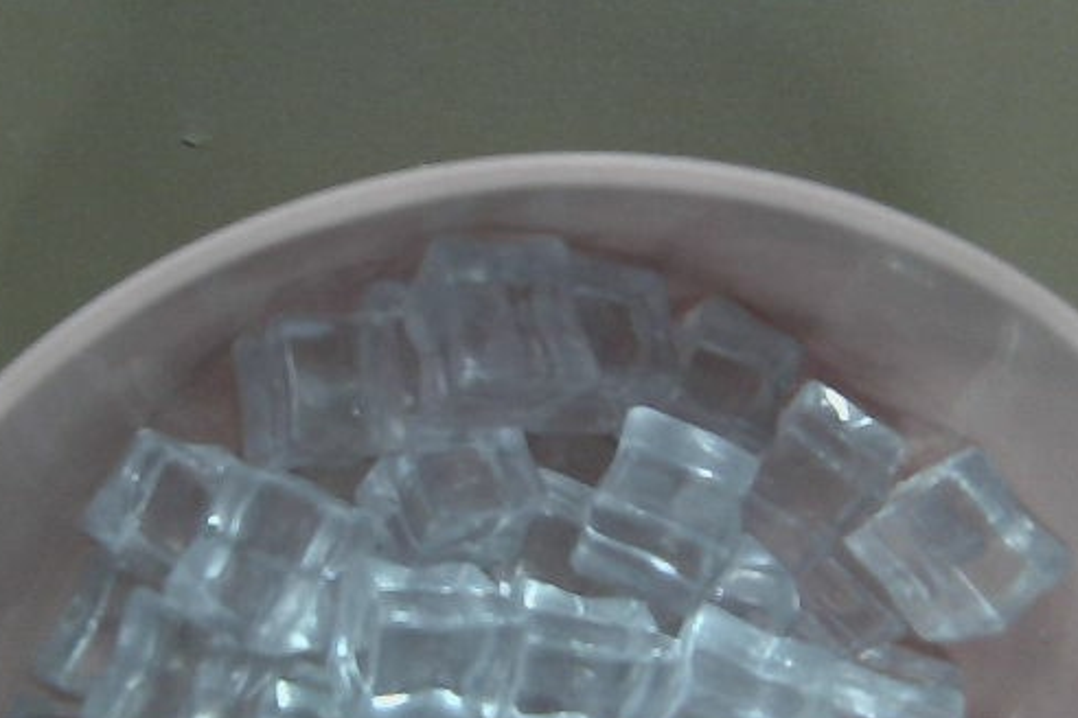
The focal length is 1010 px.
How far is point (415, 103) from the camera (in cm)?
20.5
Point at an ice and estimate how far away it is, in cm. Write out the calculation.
Location: (962, 559)
Endpoints: (900, 484), (1015, 618)
Apparent size = sqrt((1015 - 900)**2 + (618 - 484)**2) = 177 px
Physical size ~ 2.9 cm
Distance = focal length * physical size / apparent size = 1010 * 2.9 / 177 = 16.5 cm
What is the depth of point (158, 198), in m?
0.207
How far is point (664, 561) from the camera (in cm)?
16.3
